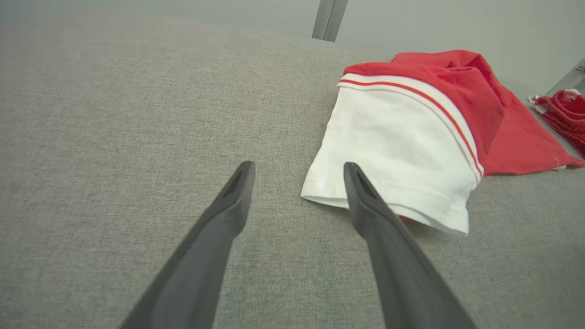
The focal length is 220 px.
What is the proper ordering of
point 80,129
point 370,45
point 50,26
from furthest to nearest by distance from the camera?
point 370,45 → point 50,26 → point 80,129

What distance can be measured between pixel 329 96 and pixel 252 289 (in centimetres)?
20.1

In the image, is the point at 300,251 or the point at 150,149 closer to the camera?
the point at 300,251

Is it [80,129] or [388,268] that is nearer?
[388,268]

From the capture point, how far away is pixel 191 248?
6.3 centimetres

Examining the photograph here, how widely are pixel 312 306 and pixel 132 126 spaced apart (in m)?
0.188

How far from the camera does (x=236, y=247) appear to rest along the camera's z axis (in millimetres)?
139

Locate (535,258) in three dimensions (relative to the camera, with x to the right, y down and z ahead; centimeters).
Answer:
(21.0, 8.9, 17.9)

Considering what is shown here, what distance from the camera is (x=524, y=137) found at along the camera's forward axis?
280mm

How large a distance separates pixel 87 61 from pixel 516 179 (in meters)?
0.475

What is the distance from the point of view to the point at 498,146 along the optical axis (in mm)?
254

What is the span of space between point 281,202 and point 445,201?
111 mm

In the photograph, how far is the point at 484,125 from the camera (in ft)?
0.550

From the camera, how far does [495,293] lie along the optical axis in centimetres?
15.6

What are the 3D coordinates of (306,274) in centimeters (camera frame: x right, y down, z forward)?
(0.9, 7.5, 13.9)

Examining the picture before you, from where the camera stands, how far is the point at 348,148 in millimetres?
175

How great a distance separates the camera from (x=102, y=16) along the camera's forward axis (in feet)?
0.990

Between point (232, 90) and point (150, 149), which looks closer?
point (150, 149)

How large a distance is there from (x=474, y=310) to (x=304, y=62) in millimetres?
300

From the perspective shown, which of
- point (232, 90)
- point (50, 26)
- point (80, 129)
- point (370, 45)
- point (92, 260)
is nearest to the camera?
point (92, 260)

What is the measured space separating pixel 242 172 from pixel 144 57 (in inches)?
9.30

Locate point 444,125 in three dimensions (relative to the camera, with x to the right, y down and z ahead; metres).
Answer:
(0.111, -0.022, 0.159)

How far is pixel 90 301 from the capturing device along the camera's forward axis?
0.359 ft
